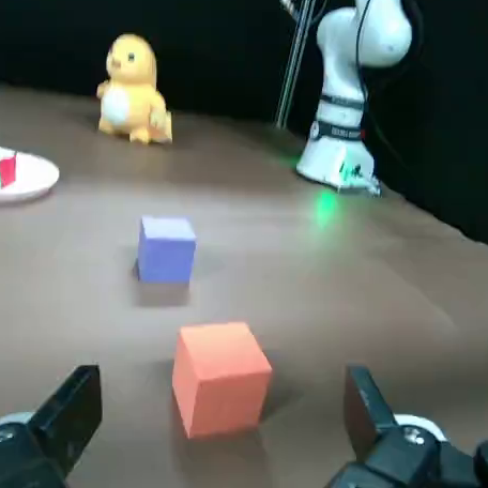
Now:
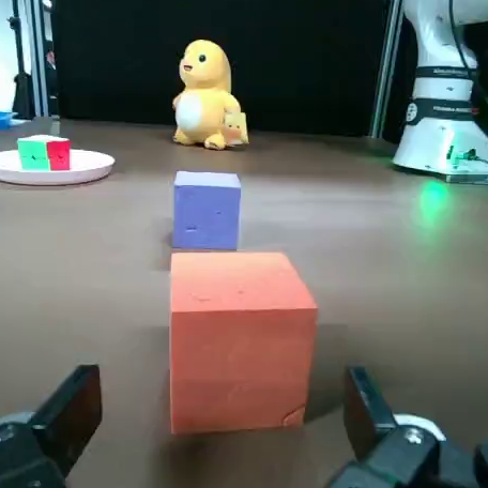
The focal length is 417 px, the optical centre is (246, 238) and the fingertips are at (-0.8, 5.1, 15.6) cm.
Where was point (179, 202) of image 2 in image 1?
[146, 250]
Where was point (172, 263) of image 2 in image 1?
[181, 334]
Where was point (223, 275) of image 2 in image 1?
[216, 347]
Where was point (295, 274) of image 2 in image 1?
[256, 342]
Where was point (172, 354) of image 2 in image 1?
[196, 402]
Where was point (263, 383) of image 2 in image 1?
[240, 409]
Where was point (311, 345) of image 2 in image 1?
[266, 387]
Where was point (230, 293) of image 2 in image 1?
[224, 363]
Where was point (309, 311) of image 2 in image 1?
[268, 373]
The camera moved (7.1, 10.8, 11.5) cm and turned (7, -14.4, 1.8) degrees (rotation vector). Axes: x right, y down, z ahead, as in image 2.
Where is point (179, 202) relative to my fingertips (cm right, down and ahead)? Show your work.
In image 1: (146, 250)
Lens distortion: small
With the camera's turn undone = (146, 250) rotated by (-7, 14.4, -1.8) degrees = (253, 302)
Parallax in y = 302 − 202 = 100 px
Pixels from centre = 302 − 238 = 64 px
Depth = (focal length × move down − pixels from centre × move ahead) / parallax = (417 × 10.8 − 64 × 11.5) / 100 = (4503.6 − 736) / 100 = 3767.6 / 100 = 37.7 cm
Right of the camera = (x − centre x) × depth / focal length = (179 − 246) × 37.7 / 417 = -6.1 cm
Down from the camera = (y − centre y) × depth / focal length = (202 − 238) × 37.7 / 417 = -3.3 cm
Offset = (right, down, depth) − fingertips = (-6.1, -3.3, 37.7) − (-0.8, 5.1, 15.6) = (-5.3, -8.4, 22.1) cm
Between the fingers? no
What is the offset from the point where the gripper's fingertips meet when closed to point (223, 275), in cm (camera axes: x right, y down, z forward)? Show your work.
In image 1: (216, 347)
Lens distortion: small
With the camera's turn undone = (216, 347) rotated by (-7, 14.4, -1.8) degrees = (327, 405)
Parallax in y = 405 − 275 = 130 px
Pixels from centre = 405 − 238 = 167 px
Depth = (focal length × move down − pixels from centre × move ahead) / parallax = (417 × 10.8 − 167 × 11.5) / 130 = (4503.6 − 1920.5) / 130 = 2583.1 / 130 = 19.9 cm
Right of the camera = (x − centre x) × depth / focal length = (223 − 246) × 19.9 / 417 = -1.1 cm
Down from the camera = (y − centre y) × depth / focal length = (275 − 238) × 19.9 / 417 = 1.8 cm
Offset = (right, down, depth) − fingertips = (-1.1, 1.8, 19.9) − (-0.8, 5.1, 15.6) = (-0.3, -3.3, 4.3) cm
Between the fingers? no
